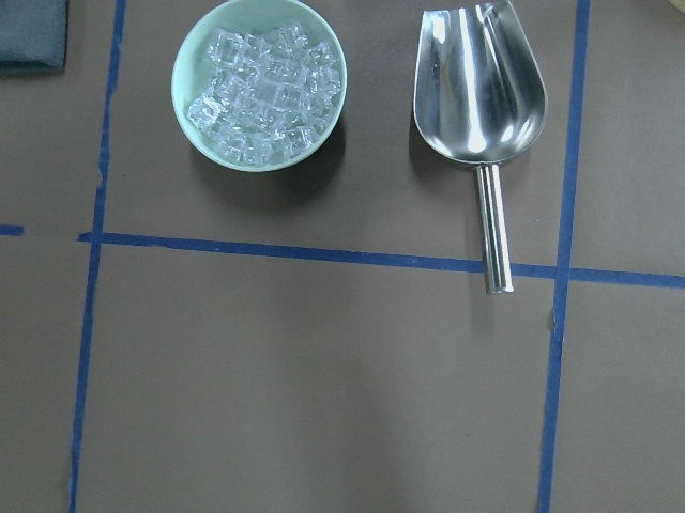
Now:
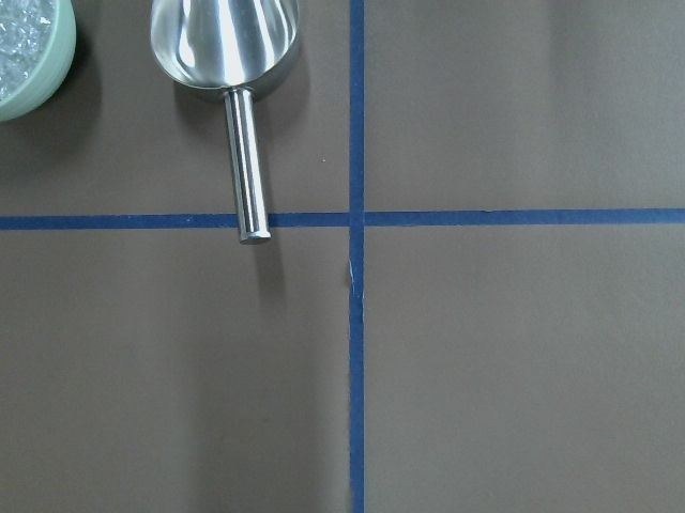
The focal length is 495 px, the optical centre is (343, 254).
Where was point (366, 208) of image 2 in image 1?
[572, 265]
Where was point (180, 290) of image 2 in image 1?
[403, 319]
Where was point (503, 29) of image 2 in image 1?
out of view
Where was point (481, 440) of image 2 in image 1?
[656, 471]
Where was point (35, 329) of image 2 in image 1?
[277, 340]
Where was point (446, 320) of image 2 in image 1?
[635, 366]
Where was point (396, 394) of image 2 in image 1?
[585, 425]
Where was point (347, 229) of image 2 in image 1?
[553, 281]
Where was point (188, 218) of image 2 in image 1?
[414, 259]
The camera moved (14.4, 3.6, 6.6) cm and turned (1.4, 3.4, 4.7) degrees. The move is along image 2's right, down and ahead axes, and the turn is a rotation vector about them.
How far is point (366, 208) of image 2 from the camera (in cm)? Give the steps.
In image 1: (572, 265)
Lens distortion: small
Corrected for the turn = (572, 265) rotated by (-1.4, -3.4, -4.7) degrees = (538, 260)
Shift in x = 538 − 366 = 172 px
Pixels from centre = 538 − 343 = 195 px
Depth = (focal length × move right − pixels from centre × move ahead) / shift = (495 × 14.4 − 195 × 6.6) / 172 = (7128 − 1287) / 172 = 5841 / 172 = 34.0 cm
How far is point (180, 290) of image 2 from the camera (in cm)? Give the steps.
In image 1: (403, 319)
Lens distortion: small
Corrected for the turn = (403, 319) rotated by (-1.4, -3.4, -4.7) degrees = (379, 327)
Shift in x = 379 − 180 = 199 px
Pixels from centre = 379 − 343 = 36 px
Depth = (focal length × move right − pixels from centre × move ahead) / shift = (495 × 14.4 − 36 × 6.6) / 199 = (7128 − 237.6) / 199 = 6890.4 / 199 = 34.6 cm
